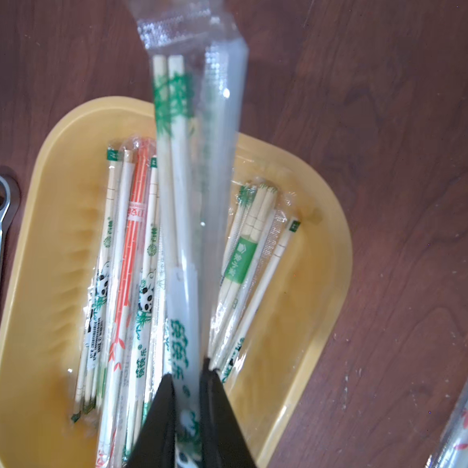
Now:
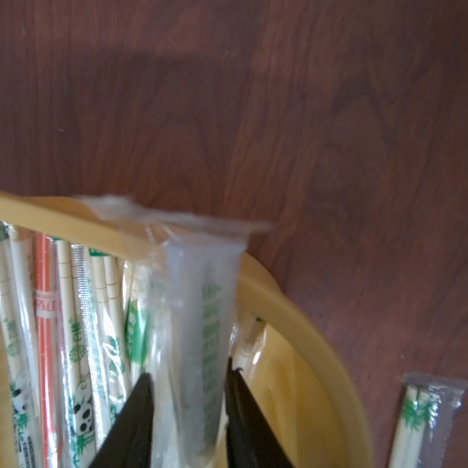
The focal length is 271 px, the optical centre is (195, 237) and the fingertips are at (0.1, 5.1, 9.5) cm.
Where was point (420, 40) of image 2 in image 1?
[401, 64]
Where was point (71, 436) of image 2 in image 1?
[137, 310]
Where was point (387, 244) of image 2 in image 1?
[375, 193]
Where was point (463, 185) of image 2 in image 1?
[425, 156]
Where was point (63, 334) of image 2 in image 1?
[144, 235]
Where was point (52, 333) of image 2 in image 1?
[138, 232]
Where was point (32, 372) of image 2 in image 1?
[118, 262]
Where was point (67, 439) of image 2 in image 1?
[134, 311]
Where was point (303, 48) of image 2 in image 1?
[329, 63]
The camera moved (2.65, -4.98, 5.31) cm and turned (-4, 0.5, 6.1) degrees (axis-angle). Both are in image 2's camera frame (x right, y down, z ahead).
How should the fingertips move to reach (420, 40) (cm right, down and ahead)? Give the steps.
In image 1: (401, 64)
Lens distortion: small
Without the rotation = (401, 64) rotated by (4, -0.5, -6.1) degrees = (386, 15)
Disparity in x = 386 - 420 = -34 px
Pixels from centre = 386 - 195 = 191 px
Depth = (focal length * move right - pixels from centre * move ahead) / disparity = (271 * 2.65 - 191 * 5.31) / (-34) = (718.15 - 1014.21) / (-34) = -296.06 / (-34) = 8.7 cm
Right of the camera ≈ 7.3 cm
Down from the camera ≈ -6.0 cm
From the fingertips = (right, down, depth) - fingertips = (7.3, -6.0, 8.7) - (0.1, 5.1, 9.5) = (7.2, -11.1, -0.8) cm
Between the fingers? no
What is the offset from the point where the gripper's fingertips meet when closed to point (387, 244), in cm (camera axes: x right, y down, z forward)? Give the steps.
In image 1: (375, 193)
Lens distortion: small
Without the rotation = (375, 193) rotated by (4, -0.5, -6.1) degrees = (368, 155)
Disparity in y = 155 - 244 = -89 px
Pixels from centre = 155 - 237 = -82 px
Depth = (focal length * move down - pixels from centre * move ahead) / disparity = (271 * (-4.98) - (-82) * 5.31) / (-89) = (-1349.58 - (-435.42)) / (-89) = -914.16 / (-89) = 10.3 cm
Right of the camera = (x - centre x) * depth / focal length = (387 - 195) * 10.3 / 271 = 7.3 cm
Down from the camera = (y - centre y) * depth / focal length = (244 - 237) * 10.3 / 271 = 0.3 cm
From the fingertips = (right, down, depth) - fingertips = (7.3, 0.3, 10.3) - (0.1, 5.1, 9.5) = (7.2, -4.8, 0.8) cm
Between the fingers? no
